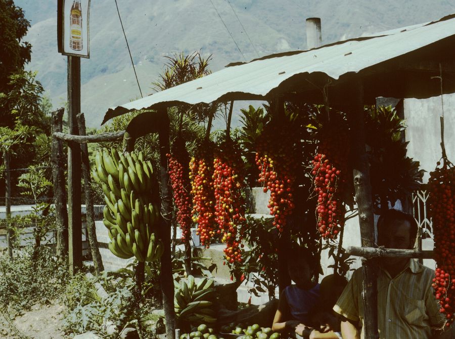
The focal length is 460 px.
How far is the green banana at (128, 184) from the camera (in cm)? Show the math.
Edge pixels: (124, 172), (130, 191)
Real size ≈ 16.6 cm
Size in pixels = √((130 - 124)² + (191 - 172)²) = 20 px
Depth = focal length · real size / size in pixels = 460 · 16.6 / 20 = 381.8 cm
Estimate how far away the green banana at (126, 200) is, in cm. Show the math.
Edge pixels: (124, 189), (126, 208)
Real size ≈ 16.2 cm
Size in pixels = √((126 - 124)² + (208 - 189)²) = 19 px
Depth = focal length · real size / size in pixels = 460 · 16.2 / 19 = 392.2 cm
